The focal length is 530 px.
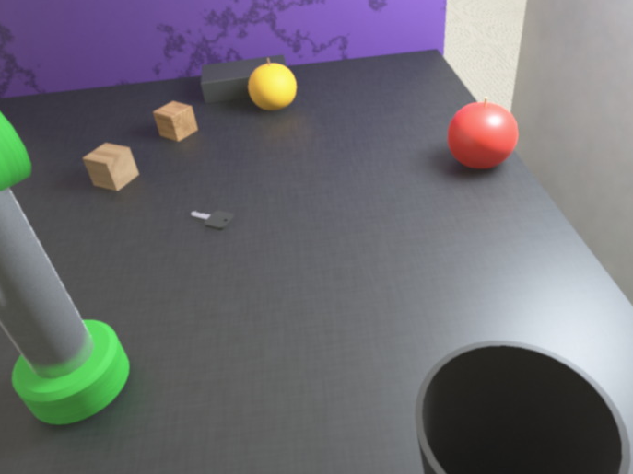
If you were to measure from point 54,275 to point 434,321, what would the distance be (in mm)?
271

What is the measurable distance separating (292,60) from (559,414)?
0.721 m

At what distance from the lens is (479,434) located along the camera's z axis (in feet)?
0.949

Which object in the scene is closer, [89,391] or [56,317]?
[56,317]

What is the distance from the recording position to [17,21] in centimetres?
78.4

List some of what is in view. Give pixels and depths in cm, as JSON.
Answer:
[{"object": "key", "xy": [216, 219], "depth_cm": 54.0}, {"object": "box", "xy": [232, 78], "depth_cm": 75.1}, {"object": "block", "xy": [111, 166], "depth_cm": 59.0}, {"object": "cube", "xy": [175, 121], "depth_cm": 67.1}]

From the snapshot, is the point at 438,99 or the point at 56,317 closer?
the point at 56,317

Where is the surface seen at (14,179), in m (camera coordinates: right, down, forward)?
(-0.164, -0.031, 0.292)

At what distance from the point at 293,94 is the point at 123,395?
1.509 ft

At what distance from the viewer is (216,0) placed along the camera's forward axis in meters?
0.786

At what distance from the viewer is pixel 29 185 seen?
63.4cm

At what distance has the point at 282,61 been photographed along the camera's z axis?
2.579ft

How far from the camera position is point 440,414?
263 millimetres

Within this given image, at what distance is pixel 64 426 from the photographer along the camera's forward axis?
0.375 m

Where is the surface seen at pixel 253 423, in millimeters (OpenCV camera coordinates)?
(-42, 126, 361)

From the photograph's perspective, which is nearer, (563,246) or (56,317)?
(56,317)

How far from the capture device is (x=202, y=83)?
2.455 feet

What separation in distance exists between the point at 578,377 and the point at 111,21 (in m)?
0.799
